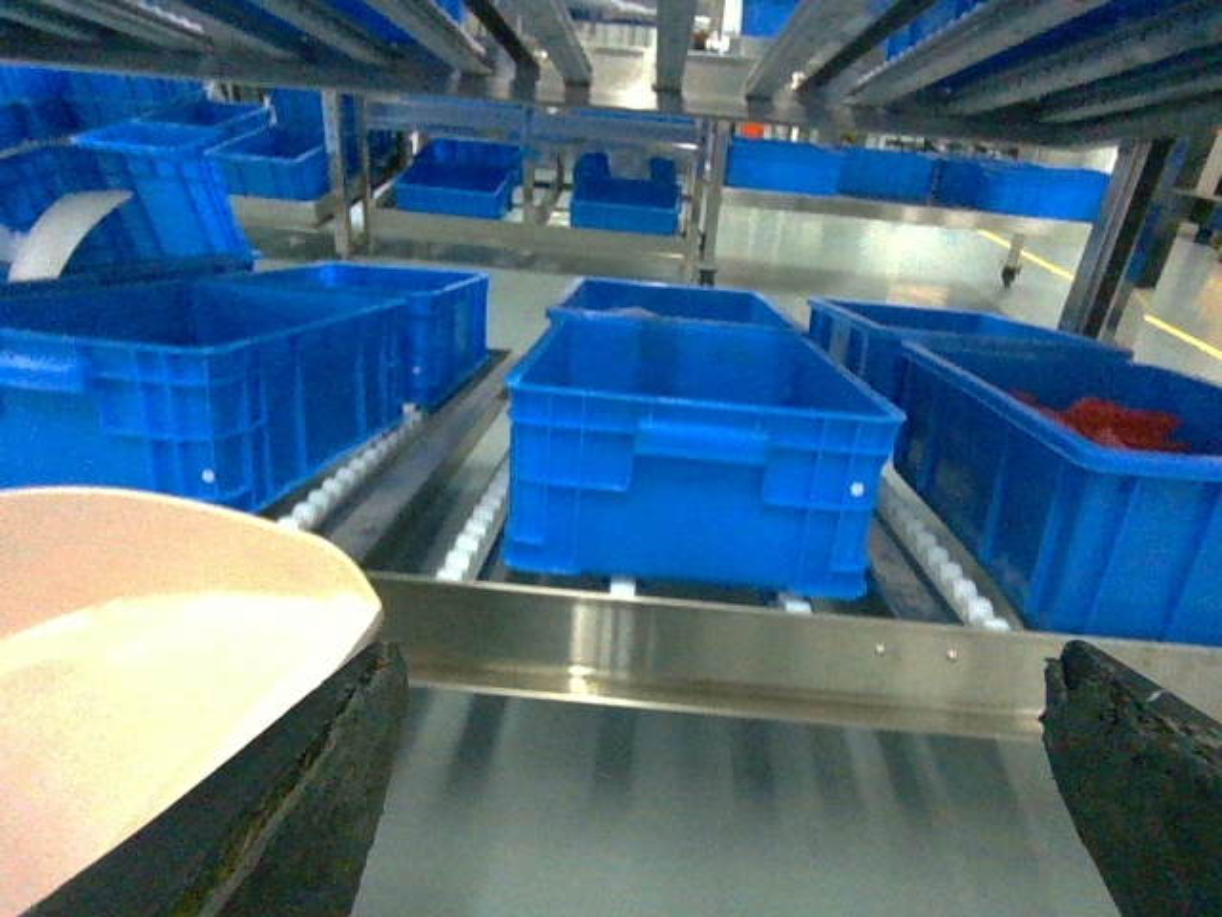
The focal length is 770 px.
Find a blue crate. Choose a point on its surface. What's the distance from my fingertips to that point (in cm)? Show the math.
Where the fingertips would meet: pixel (695, 646), depth ≈ 10.1 cm
Blue crate: pixel (684, 449), depth ≈ 58.8 cm
Forward = object depth - fingertip depth = 58.8 - 10.1 = 48.7 cm
Right of the fingertips ≈ 3.5 cm
Down from the fingertips ≈ -4.1 cm
Total distance = sqrt(forward^2 + right^2 + down^2) = sqrt(48.7^2 + 3.5^2 + (-4.1)^2) = 49.0 cm
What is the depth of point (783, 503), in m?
0.617
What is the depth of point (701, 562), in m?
0.643
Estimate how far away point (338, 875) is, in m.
0.087
